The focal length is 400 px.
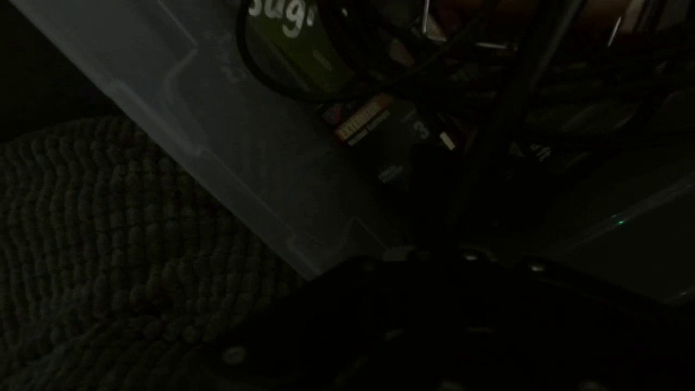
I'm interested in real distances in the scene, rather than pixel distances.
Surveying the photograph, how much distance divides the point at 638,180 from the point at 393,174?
169mm

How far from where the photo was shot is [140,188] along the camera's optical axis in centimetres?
25.2

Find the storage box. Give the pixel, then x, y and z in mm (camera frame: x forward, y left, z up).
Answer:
(239,146), at (213, 60, 27)

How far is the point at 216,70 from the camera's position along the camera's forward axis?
0.225 m

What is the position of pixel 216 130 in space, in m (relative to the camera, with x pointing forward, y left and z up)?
(0.204, 0.069, 0.034)

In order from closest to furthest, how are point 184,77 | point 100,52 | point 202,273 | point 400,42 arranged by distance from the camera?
point 100,52, point 184,77, point 202,273, point 400,42

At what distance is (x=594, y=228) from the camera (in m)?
0.262

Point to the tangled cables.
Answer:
(352,49)

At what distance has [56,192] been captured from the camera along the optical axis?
25.7 centimetres

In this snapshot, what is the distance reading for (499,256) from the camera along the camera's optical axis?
0.297 m

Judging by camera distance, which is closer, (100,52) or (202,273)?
(100,52)

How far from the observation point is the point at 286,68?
0.941 feet

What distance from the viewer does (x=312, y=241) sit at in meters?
0.228

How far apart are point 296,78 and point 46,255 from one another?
200mm

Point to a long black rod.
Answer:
[518,93]

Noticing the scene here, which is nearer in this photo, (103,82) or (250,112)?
(103,82)

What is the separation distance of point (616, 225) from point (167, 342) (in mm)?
280

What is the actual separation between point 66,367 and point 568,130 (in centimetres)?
35.3

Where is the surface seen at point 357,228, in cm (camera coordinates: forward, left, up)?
(27.8, -0.4, -2.2)

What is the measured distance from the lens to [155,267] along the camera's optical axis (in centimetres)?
23.9
